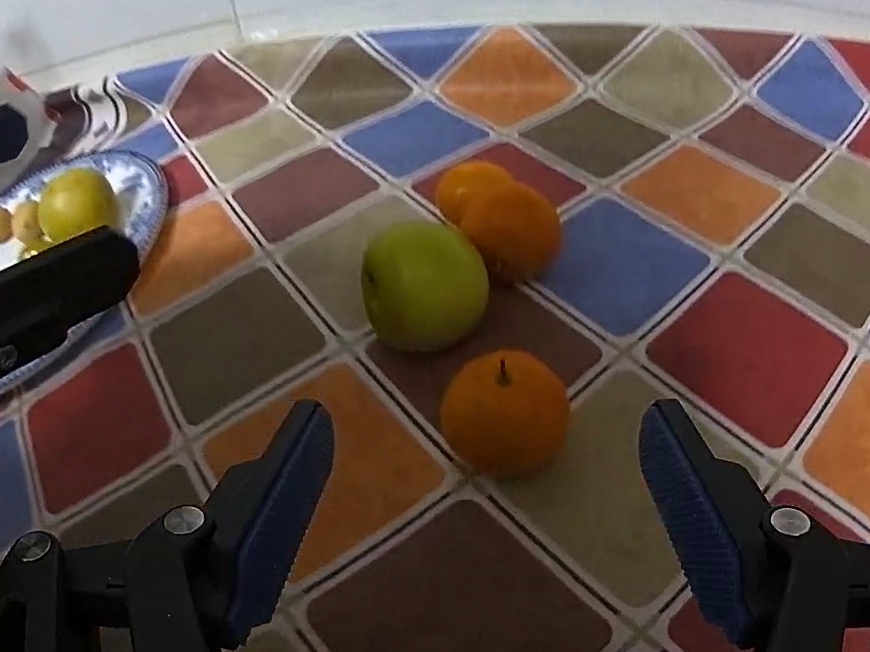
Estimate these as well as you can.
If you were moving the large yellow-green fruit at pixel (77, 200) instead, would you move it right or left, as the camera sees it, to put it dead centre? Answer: right
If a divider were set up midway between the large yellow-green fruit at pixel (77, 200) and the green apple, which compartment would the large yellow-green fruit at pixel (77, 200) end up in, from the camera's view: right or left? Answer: left
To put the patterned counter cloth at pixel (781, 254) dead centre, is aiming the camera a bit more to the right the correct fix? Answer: yes
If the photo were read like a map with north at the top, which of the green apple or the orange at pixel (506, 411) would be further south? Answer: the orange
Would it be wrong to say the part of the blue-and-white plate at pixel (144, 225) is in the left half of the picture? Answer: no
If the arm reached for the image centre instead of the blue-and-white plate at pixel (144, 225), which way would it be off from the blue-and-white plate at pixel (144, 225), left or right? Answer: right
